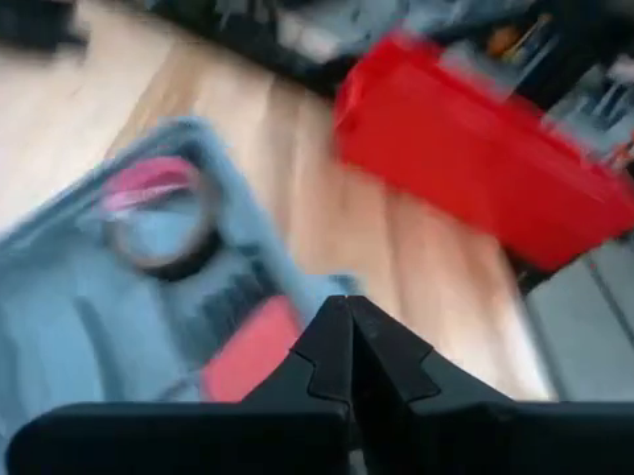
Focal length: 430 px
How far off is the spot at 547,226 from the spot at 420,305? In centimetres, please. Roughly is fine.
About 19 centimeters

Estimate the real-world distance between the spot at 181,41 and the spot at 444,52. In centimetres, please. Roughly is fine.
About 31 centimeters

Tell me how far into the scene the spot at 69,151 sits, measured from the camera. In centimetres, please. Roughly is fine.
About 26 centimeters

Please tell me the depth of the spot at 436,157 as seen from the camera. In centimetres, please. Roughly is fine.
About 40 centimeters

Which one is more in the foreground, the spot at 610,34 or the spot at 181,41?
The spot at 181,41

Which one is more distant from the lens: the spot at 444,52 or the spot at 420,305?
The spot at 444,52

